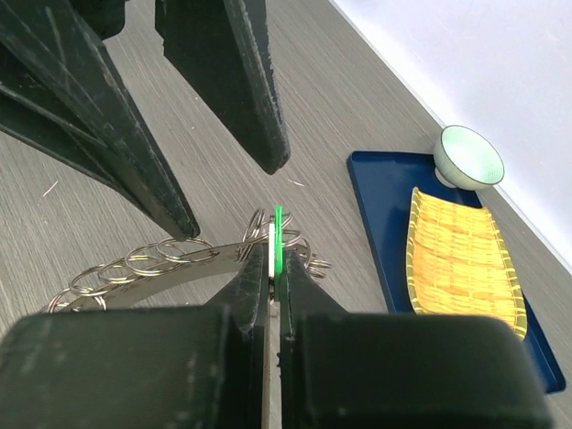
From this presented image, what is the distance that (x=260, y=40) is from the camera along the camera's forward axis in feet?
0.371

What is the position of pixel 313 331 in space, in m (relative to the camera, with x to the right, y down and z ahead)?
(0.003, 0.012, 0.035)

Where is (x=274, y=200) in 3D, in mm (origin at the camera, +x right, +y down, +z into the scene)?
(-15, -19, 471)

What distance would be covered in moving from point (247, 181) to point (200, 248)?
116 millimetres

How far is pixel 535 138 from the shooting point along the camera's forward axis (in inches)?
22.18

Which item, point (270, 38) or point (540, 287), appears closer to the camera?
point (540, 287)

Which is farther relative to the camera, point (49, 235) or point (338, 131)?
point (338, 131)

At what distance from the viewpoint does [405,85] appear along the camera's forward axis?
26.54 inches

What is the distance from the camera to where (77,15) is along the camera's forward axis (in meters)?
0.078

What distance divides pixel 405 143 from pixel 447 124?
0.122 m

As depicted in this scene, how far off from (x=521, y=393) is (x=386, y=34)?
2.585 feet

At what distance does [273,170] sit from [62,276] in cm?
31.9

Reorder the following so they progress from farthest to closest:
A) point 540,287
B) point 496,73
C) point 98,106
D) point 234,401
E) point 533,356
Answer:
point 496,73, point 540,287, point 533,356, point 98,106, point 234,401

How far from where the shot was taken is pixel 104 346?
3.2 cm

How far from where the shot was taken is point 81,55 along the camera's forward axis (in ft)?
0.261

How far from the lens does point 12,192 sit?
14.97 inches

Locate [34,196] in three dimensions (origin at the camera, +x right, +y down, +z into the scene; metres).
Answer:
(-0.273, -0.019, 0.385)

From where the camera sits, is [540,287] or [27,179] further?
[540,287]

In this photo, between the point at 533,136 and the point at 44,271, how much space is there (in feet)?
2.267

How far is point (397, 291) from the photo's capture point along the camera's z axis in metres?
0.456

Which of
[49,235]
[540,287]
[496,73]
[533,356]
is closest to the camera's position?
[49,235]

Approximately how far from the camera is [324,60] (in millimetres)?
639

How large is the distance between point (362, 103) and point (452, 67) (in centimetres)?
17.4
